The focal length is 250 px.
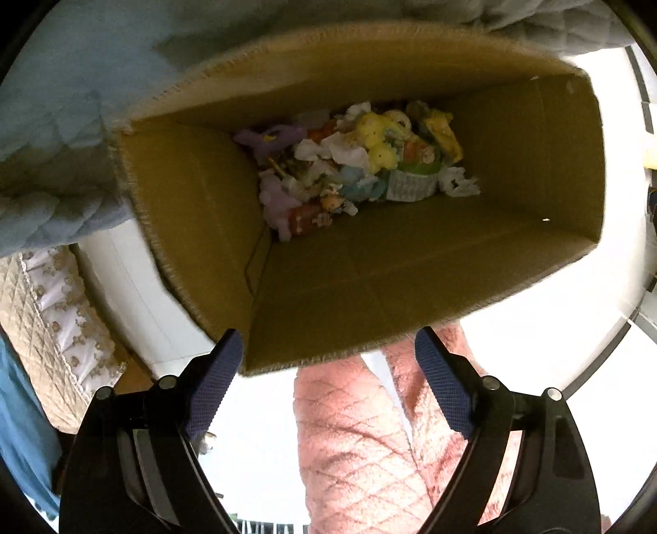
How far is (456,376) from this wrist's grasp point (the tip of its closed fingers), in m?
0.072

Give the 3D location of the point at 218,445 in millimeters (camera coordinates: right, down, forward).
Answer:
(-433, 689, 729)

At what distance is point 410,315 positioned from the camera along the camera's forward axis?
17.8cm

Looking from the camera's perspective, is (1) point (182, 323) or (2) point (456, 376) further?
(1) point (182, 323)

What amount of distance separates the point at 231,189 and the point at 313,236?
0.156 m

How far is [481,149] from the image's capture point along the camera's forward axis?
0.323 meters

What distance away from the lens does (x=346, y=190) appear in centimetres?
39.9

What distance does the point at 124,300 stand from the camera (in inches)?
20.21

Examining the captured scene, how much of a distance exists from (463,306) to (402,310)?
4.7 cm

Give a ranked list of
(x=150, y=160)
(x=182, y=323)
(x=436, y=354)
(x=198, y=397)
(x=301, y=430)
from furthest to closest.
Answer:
(x=182, y=323), (x=301, y=430), (x=150, y=160), (x=436, y=354), (x=198, y=397)

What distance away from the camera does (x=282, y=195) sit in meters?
0.386

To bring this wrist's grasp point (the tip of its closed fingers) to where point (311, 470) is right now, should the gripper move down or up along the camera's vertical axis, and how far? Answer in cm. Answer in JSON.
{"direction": "down", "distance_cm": 24.1}

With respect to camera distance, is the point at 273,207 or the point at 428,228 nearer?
the point at 428,228

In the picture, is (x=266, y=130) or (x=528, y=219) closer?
(x=528, y=219)

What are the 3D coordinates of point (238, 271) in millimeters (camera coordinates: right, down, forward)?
(-85, 4, 224)

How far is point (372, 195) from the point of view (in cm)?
41.2

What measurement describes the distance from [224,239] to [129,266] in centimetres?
48.5

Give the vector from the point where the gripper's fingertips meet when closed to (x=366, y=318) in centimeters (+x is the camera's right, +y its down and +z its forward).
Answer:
(2.7, 0.4, 5.7)

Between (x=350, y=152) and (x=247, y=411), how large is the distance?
811mm

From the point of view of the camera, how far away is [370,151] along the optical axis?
373 millimetres

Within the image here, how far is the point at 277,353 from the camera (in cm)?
17.3

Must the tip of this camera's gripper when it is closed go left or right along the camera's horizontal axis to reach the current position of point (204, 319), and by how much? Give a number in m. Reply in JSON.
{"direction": "left", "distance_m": 0.078}

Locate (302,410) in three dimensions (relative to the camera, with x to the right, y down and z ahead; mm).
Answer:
(-43, 221, 345)

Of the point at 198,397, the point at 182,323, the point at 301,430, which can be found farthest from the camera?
the point at 182,323

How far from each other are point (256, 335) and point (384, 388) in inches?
10.15

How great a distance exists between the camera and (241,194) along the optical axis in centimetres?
29.1

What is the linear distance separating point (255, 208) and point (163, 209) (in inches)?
8.91
